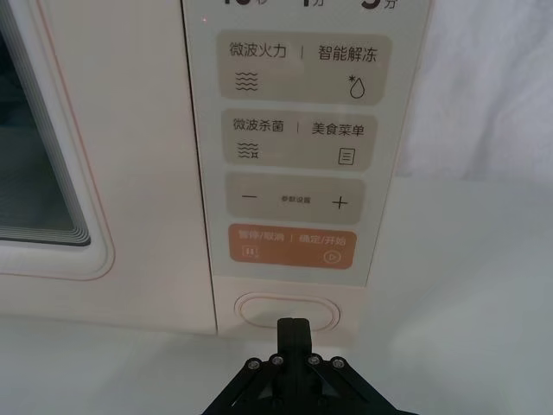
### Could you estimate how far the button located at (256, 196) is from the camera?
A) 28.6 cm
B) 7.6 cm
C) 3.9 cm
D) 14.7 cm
D)

